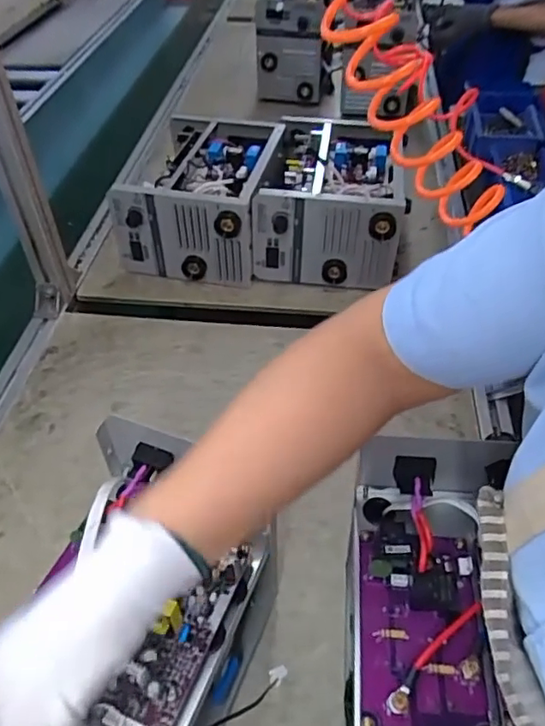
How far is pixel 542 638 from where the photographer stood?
0.897 feet

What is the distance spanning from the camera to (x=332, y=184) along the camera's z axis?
869 mm

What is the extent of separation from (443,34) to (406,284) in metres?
1.339

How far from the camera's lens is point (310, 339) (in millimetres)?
352

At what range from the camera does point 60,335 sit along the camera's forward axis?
834 mm

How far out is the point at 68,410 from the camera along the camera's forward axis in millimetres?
731

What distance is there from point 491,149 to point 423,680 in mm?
1000

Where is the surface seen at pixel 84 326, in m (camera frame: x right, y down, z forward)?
(-0.277, -0.054, 0.842)

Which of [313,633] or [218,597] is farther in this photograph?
[313,633]

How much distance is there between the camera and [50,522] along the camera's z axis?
0.624 metres

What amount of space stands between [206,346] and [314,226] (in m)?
0.238

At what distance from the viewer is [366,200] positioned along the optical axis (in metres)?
0.823

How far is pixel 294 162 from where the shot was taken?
959 mm

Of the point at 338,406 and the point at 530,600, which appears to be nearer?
the point at 530,600

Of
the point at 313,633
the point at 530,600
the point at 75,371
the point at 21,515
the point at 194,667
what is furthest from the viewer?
the point at 75,371

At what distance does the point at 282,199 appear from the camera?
813mm

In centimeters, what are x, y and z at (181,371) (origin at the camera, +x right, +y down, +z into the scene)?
(-12.5, 1.1, 78.3)

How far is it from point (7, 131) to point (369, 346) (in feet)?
1.941

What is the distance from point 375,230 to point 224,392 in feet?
1.048

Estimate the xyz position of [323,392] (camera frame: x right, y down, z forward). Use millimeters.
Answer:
(30, 17, 332)

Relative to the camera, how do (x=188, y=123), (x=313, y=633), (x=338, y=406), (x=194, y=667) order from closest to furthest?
(x=338, y=406) < (x=194, y=667) < (x=313, y=633) < (x=188, y=123)

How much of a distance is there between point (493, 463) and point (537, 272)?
0.210m

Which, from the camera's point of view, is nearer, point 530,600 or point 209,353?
point 530,600
